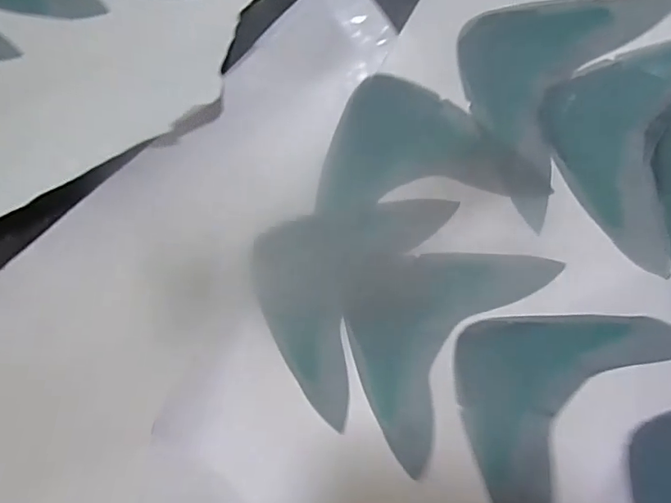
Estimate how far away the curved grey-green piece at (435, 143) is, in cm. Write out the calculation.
Edges: (322, 170), (551, 189)
Real size ~ 17.0 cm
Size in pixels = sqrt((551 - 322)**2 + (189 - 170)**2) = 230 px
Focal length ~ 520 px
Distance from the camera = focal length * real size / size in pixels = 520 * 17.0 / 230 = 38.4 cm
